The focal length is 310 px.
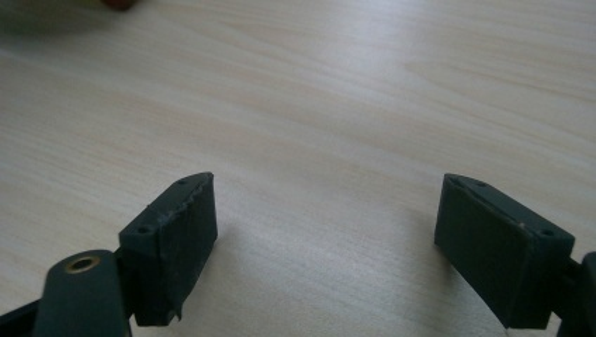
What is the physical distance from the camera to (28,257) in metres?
0.102

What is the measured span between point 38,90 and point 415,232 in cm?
17.5

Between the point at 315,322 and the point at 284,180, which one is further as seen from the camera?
the point at 284,180

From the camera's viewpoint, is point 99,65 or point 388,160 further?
point 99,65

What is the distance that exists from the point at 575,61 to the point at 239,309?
7.39 inches

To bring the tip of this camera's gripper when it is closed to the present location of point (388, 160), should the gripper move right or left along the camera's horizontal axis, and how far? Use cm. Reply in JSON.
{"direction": "right", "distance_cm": 2.7}

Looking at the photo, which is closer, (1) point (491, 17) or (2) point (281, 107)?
(2) point (281, 107)

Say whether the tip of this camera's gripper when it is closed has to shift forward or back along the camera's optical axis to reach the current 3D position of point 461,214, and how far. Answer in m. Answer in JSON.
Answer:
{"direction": "back", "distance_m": 0.035}

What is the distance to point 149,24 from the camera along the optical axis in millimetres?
165

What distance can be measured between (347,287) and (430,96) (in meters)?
0.091

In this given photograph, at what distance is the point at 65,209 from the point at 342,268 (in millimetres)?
101

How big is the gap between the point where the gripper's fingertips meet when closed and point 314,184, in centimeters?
0.4

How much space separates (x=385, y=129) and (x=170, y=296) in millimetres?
100

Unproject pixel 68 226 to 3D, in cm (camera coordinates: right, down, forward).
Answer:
(-8.1, 2.1, 10.7)

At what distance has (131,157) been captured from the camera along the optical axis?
12.1 cm

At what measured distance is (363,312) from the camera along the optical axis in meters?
0.093

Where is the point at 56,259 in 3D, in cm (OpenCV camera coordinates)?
(-8.1, 3.1, 10.2)

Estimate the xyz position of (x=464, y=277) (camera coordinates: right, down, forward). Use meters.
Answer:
(0.042, 0.028, 0.077)

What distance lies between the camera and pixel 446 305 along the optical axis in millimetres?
94

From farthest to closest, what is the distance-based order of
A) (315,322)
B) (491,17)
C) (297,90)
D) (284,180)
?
(491,17)
(297,90)
(284,180)
(315,322)

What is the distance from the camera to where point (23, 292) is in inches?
3.80

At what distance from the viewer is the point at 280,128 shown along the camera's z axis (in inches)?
5.04

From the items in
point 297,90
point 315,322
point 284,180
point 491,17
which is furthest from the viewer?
point 491,17

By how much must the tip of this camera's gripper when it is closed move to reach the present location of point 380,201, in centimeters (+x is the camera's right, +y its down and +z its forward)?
(2.1, 0.6, -0.1)

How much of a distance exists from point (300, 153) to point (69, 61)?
5.01 inches

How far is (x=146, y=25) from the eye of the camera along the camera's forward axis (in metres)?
0.164

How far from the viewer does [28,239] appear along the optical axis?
0.345 feet
